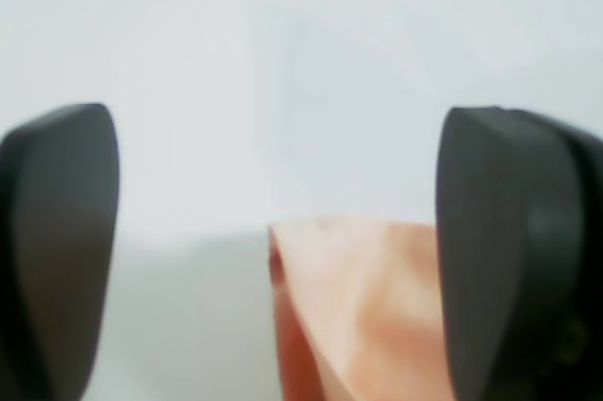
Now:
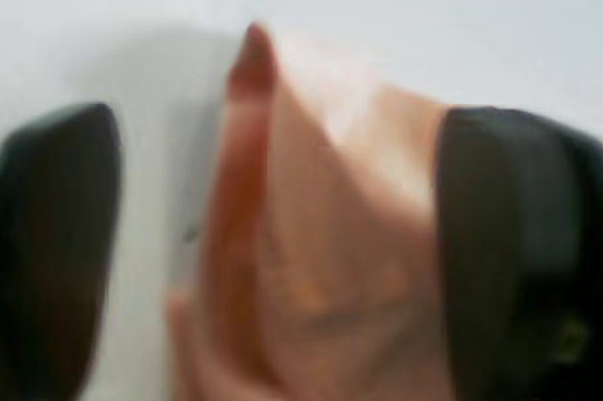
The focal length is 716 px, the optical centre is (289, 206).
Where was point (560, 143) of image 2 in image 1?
on the gripper
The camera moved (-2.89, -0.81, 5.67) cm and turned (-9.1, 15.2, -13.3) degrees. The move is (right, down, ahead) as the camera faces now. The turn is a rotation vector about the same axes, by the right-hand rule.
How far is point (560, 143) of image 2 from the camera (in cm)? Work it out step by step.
Same point in image 1: it moves with the camera, so can't triangulate
Depth ≈ 8.3 cm
